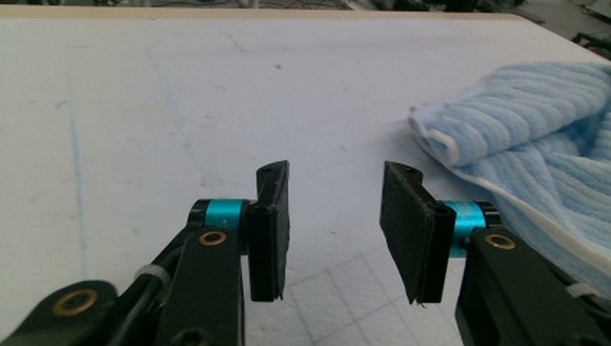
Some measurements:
depth at the point at (175, 317) - 49mm.
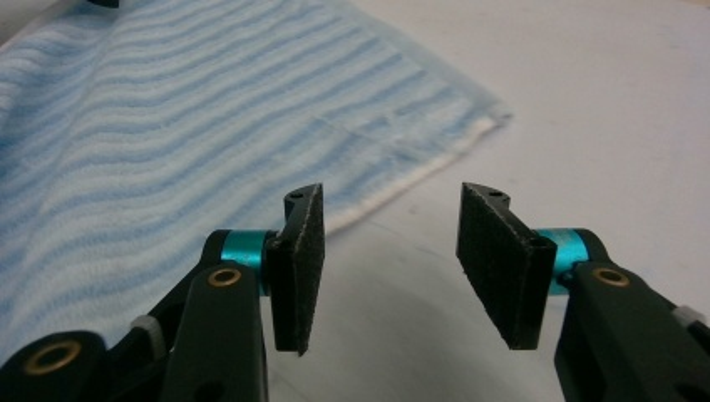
depth at the white hem at (394, 188) - 142mm.
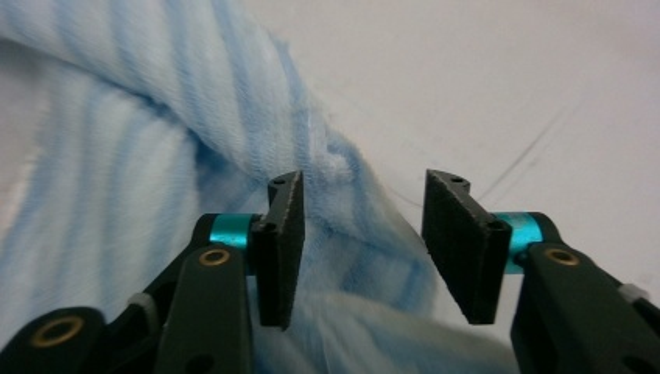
depth at the towel at (154, 117) - 140mm.
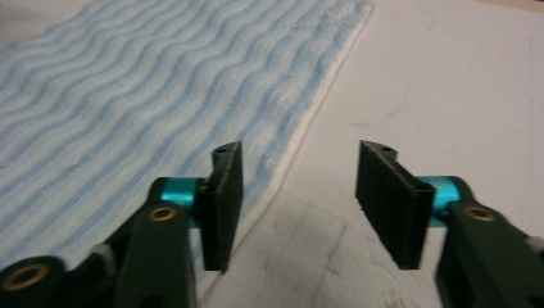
depth at the point at (358, 193) - 106mm.
